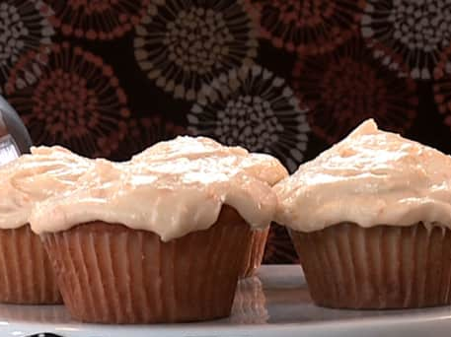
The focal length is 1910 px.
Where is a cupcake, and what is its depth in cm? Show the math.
Location: (159, 232)
Edge pixels: (58, 277), (285, 172)
Size in pixels = √((285 − 58)² + (277 − 172)²) = 250 px
Physical size ≈ 8.4 cm
Depth = focal length × physical size / size in pixels = 1910 × 8.4 / 250 = 64.2 cm
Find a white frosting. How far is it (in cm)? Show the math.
Location: (169, 190)
Edge pixels: (35, 208), (285, 174)
Size in pixels = √((285 − 35)² + (208 − 174)²) = 252 px
Physical size ≈ 8.4 cm
Depth = focal length × physical size / size in pixels = 1910 × 8.4 / 252 = 63.7 cm
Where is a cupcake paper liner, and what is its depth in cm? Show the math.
Location: (148, 272)
Edge pixels: (57, 274), (239, 268)
Size in pixels = √((239 − 57)² + (274 − 268)²) = 182 px
Physical size ≈ 6.1 cm
Depth = focal length × physical size / size in pixels = 1910 × 6.1 / 182 = 64.0 cm
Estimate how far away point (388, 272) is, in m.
0.663
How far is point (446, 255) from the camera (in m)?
0.661
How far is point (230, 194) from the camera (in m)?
0.638
